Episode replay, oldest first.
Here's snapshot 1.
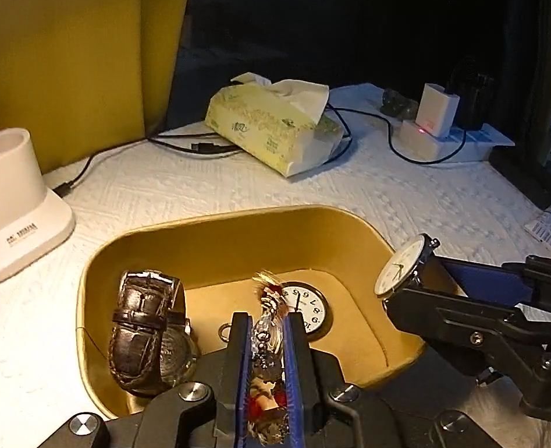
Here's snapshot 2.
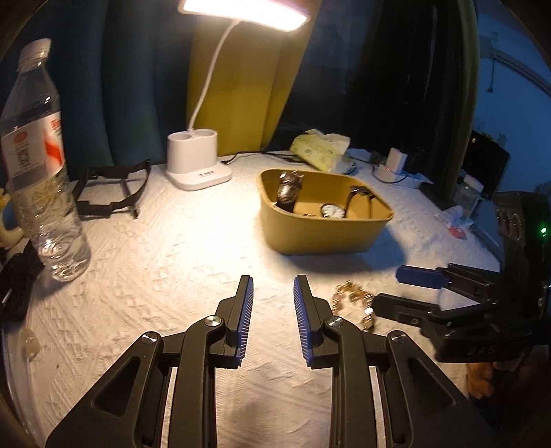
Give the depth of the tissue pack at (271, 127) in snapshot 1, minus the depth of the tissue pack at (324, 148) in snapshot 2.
-9.7 cm

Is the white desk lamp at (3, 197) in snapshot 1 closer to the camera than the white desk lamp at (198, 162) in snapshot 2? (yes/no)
yes

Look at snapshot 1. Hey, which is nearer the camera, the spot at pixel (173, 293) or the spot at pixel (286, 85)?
the spot at pixel (173, 293)

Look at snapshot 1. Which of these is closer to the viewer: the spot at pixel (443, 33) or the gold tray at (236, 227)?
the gold tray at (236, 227)

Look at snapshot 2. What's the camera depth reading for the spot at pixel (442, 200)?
roughly 40.8 cm

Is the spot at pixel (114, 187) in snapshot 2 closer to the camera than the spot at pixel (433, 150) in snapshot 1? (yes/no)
yes

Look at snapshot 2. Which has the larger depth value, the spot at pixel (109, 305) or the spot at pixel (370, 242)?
the spot at pixel (370, 242)

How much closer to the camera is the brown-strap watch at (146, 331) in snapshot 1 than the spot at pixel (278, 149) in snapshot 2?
40.3 cm

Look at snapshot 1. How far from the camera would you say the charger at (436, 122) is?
roughly 39.6 cm

